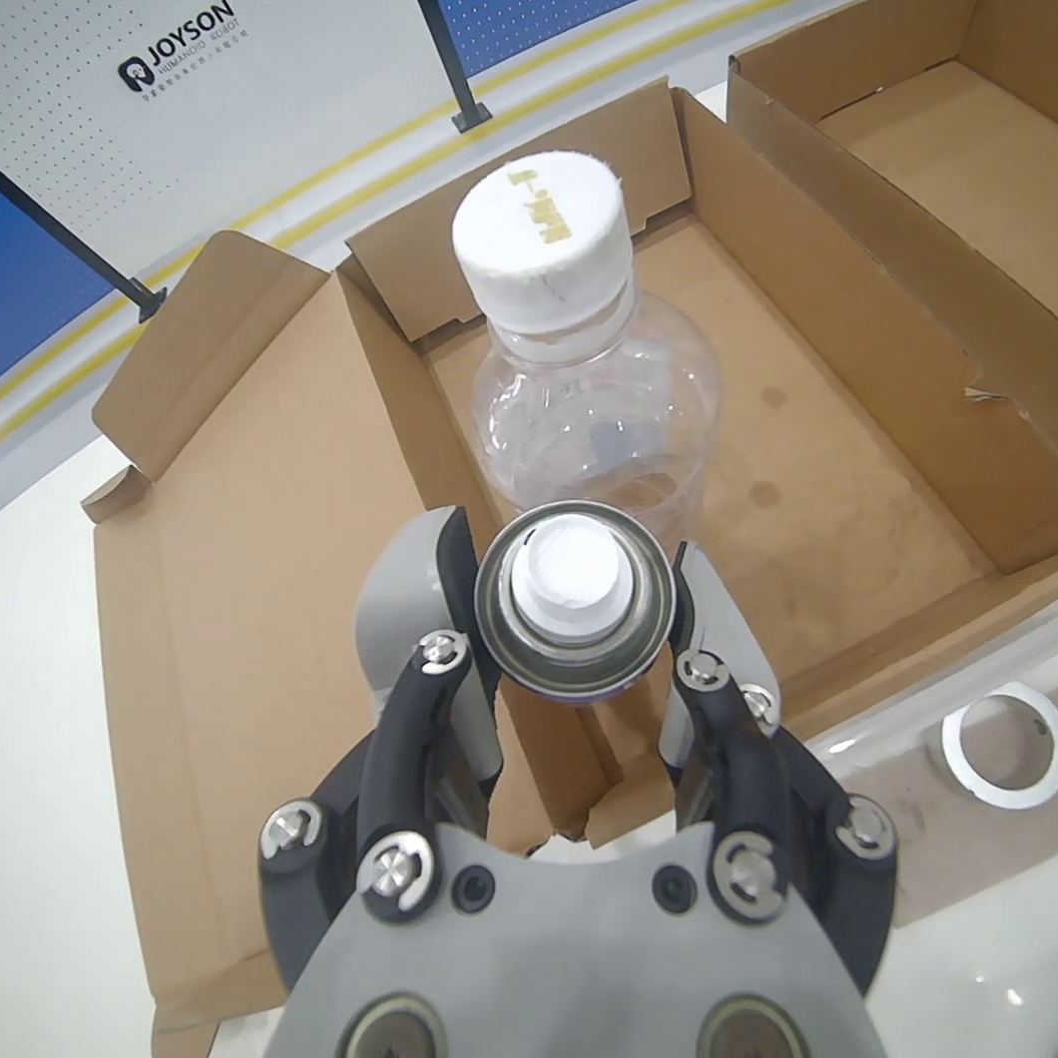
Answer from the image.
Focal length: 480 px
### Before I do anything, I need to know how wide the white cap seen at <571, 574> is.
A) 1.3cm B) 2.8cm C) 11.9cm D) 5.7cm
B) 2.8cm

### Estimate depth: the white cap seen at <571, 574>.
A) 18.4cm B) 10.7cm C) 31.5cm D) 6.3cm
B) 10.7cm

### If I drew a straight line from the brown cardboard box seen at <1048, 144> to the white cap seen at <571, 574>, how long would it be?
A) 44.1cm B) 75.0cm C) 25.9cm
A) 44.1cm

